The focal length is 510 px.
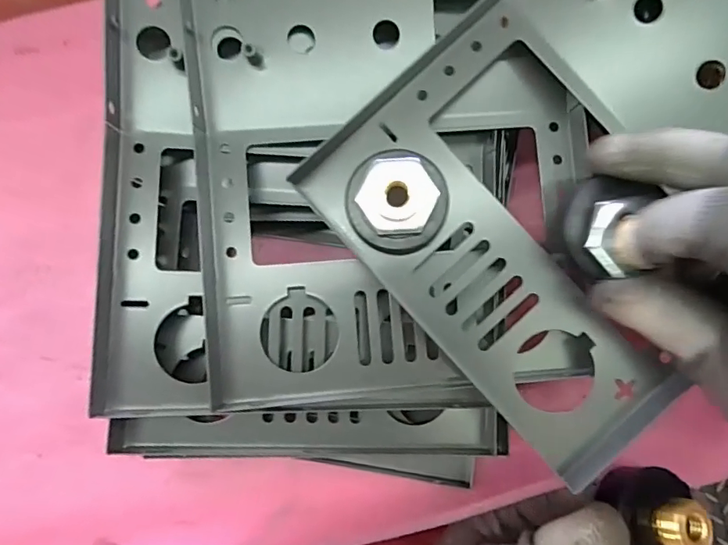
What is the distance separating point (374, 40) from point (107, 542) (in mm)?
262

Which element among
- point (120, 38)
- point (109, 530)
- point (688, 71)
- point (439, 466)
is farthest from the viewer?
point (109, 530)

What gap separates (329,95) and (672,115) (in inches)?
5.28

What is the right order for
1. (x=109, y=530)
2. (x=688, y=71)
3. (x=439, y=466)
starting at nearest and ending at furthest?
(x=688, y=71) < (x=439, y=466) < (x=109, y=530)

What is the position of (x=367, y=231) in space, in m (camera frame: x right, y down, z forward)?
(0.002, -0.015, 0.187)

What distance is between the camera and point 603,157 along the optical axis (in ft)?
0.539

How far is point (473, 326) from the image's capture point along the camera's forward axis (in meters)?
0.190

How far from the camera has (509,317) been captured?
0.619ft

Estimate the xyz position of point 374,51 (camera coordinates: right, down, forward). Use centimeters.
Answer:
(0.5, -9.0, 20.7)

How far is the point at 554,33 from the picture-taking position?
19.0 cm

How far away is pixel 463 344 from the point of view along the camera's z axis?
18.9cm

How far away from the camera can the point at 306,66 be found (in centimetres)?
21.0

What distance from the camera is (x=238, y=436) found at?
219 millimetres

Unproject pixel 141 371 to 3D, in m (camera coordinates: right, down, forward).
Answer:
(-0.090, 0.040, 0.215)

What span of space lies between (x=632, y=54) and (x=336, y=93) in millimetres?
116

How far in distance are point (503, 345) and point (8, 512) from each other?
25.5cm

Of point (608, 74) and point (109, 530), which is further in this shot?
point (109, 530)

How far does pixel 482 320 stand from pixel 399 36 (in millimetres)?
119

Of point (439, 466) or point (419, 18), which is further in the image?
point (439, 466)

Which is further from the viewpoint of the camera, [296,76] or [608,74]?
[296,76]

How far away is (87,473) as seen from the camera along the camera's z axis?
266 mm

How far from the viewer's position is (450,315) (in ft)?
0.625

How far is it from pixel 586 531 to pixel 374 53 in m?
0.199
